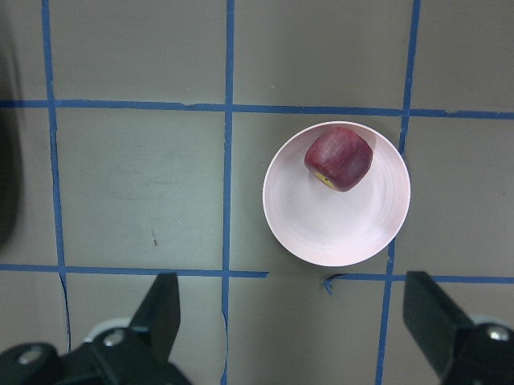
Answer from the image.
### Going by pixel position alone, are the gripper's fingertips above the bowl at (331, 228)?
Nope.

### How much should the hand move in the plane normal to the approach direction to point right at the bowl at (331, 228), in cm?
You'd move 7.5 centimetres to the right and 8.8 centimetres down.

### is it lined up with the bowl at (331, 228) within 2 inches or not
Nope.

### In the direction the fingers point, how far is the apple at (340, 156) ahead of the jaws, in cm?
Looks like 29.2 centimetres.

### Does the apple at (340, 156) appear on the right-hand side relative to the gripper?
Yep.

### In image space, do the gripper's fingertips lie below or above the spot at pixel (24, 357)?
The gripper's fingertips appear above the spot at pixel (24, 357) in the image.

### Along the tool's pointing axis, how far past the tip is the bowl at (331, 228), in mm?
Still 357 millimetres.

